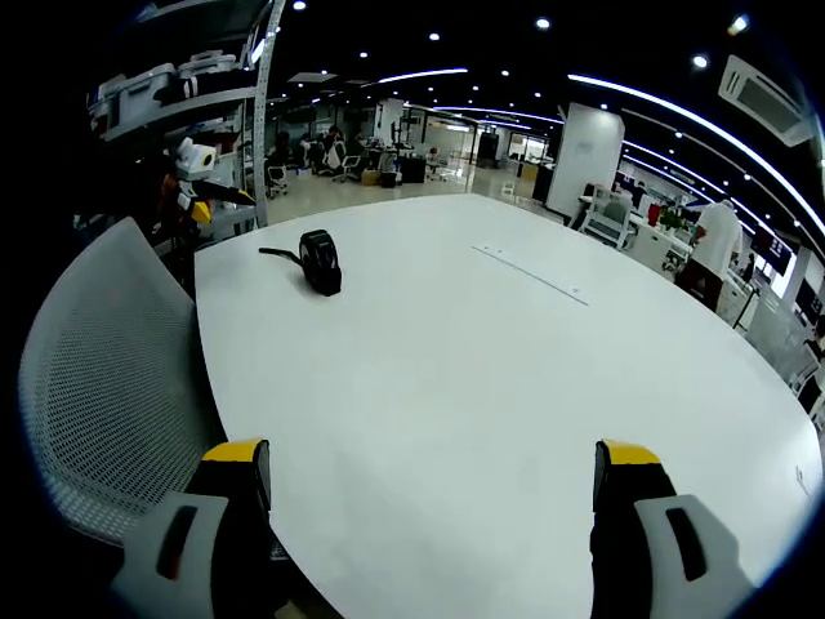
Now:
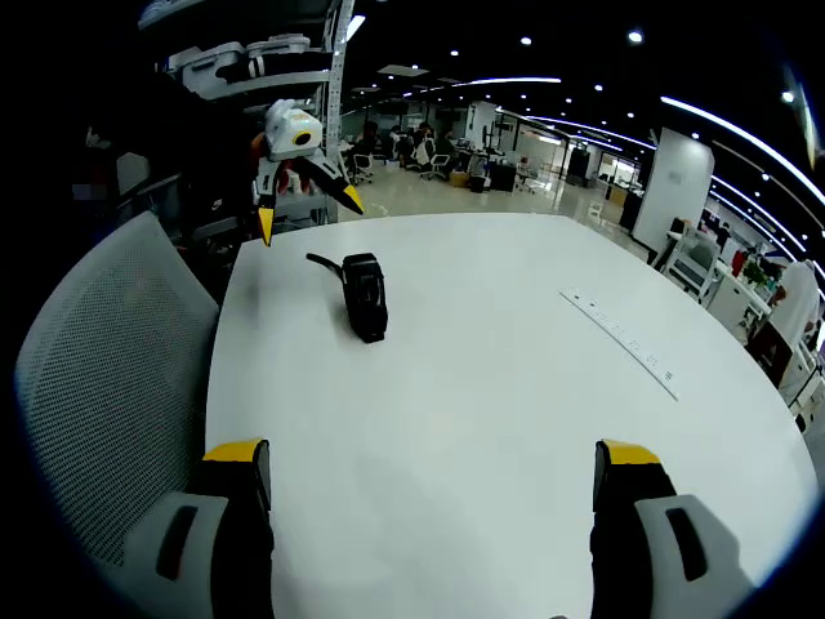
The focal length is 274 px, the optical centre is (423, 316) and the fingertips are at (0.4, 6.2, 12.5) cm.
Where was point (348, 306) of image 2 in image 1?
[308, 274]
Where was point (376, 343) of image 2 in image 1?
[336, 297]
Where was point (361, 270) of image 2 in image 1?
[318, 240]
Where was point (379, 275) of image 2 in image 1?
[332, 243]
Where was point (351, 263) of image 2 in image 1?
[309, 237]
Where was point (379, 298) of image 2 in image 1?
[334, 260]
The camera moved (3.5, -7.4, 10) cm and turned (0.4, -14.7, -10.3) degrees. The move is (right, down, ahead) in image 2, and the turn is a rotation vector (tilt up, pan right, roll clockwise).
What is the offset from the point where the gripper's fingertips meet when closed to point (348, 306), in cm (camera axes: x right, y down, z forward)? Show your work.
Match in image 1: (308, 274)
Lens distortion: too large to triangulate
Depth ≈ 34.6 cm
Right of the camera ≈ -9.7 cm
Down from the camera ≈ -1.3 cm
From the fingertips = (right, down, depth) - fingertips = (-9.7, -1.3, 34.6) - (0.4, 6.2, 12.5) = (-10.1, -7.5, 22.1) cm
Would closing now pinch that exact spot? no
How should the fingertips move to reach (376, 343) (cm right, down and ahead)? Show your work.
Match in image 1: (336, 297)
Lens distortion: small
With the camera's turn undone = (336, 297) rotated by (-0.4, 14.7, 10.3) degrees = (413, 291)
Disparity in y = 291 - 343 = -52 px
Pixels from centre = 291 - 316 = -25 px
Depth = (focal length × move down - pixels from centre × move ahead) / disparity = (274 × (-7.4) - (-25) × 10) / (-52) = (-2027.6 - (-250)) / (-52) = -1777.6 / (-52) = 34.2 cm
Right of the camera = (x - centre x) × depth / focal length = (376 - 423) × 34.2 / 274 = -5.9 cm
Down from the camera = (y - centre y) × depth / focal length = (343 - 316) × 34.2 / 274 = 3.4 cm
From the fingertips = (right, down, depth) - fingertips = (-5.9, 3.4, 34.2) - (0.4, 6.2, 12.5) = (-6.3, -2.8, 21.7) cm
Would closing now pinch that exact spot? no
